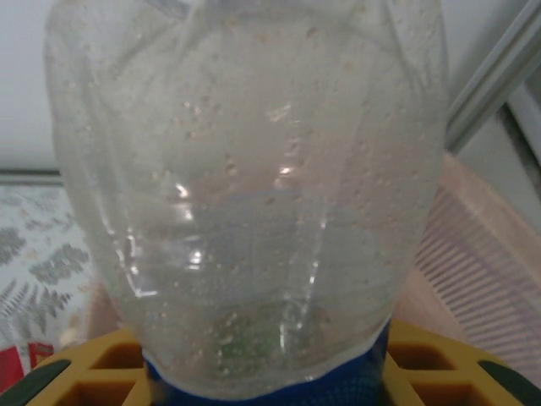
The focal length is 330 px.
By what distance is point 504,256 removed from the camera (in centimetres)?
20.9

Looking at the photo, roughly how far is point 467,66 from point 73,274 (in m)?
0.58

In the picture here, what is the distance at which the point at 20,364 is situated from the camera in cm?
34.8

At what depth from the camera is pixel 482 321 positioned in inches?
9.49

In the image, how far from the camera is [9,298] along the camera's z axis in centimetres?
43.2

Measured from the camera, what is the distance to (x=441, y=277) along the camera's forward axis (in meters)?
0.26

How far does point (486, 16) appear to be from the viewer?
1.180 ft

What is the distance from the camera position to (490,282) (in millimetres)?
224

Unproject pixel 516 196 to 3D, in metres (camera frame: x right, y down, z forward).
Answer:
(0.299, -0.007, 0.403)

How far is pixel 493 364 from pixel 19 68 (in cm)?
52.7

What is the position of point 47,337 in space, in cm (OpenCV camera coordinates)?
(-28.0, 16.9, 41.2)

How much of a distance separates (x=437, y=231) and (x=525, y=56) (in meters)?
0.24

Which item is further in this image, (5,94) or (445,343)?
(5,94)

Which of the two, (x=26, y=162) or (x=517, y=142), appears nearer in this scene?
(x=517, y=142)

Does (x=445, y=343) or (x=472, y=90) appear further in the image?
(x=472, y=90)

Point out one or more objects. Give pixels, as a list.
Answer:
- clear bottle (245,195)

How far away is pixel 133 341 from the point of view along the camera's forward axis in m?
0.07
